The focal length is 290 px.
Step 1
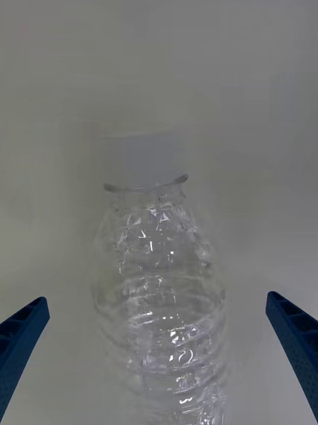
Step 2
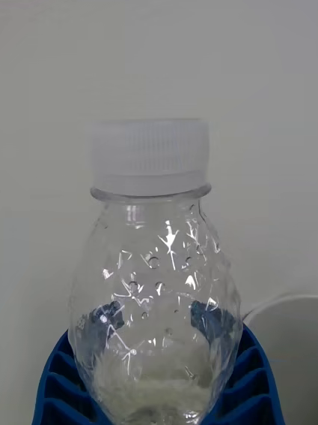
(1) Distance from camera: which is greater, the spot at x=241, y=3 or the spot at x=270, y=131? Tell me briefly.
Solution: Looks like the spot at x=270, y=131.
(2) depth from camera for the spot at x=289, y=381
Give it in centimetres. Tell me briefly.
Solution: 33.5 cm.
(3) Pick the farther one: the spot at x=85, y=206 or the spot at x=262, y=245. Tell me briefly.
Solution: The spot at x=262, y=245 is deeper.
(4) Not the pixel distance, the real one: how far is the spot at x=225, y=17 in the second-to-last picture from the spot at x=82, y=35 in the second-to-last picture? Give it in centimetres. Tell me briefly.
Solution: Roughly 6.1 cm in a straight line.
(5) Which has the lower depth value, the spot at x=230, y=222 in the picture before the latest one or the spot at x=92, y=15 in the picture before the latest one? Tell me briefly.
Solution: The spot at x=92, y=15 in the picture before the latest one, I think.
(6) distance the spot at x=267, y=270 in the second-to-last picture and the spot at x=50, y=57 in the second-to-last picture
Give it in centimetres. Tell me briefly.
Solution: Close to 14.9 cm.
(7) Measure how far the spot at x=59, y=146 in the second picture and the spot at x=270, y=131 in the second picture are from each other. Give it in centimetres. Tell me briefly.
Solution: About 19.2 cm apart.
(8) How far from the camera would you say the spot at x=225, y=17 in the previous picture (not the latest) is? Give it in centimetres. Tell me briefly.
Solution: 12.0 cm, roughly.
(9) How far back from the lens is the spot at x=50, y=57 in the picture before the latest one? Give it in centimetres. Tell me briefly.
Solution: 13.4 cm from the camera.
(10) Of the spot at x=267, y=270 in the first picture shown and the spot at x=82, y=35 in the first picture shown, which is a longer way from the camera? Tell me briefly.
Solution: Looks like the spot at x=267, y=270 in the first picture shown.
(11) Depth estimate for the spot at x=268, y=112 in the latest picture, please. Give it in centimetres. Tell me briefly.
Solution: It's 26.8 cm away.
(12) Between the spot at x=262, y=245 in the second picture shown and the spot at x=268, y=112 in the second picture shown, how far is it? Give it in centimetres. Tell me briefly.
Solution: Roughly 12.9 cm.
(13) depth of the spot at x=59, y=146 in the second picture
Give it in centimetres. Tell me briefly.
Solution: Roughly 18.1 cm.
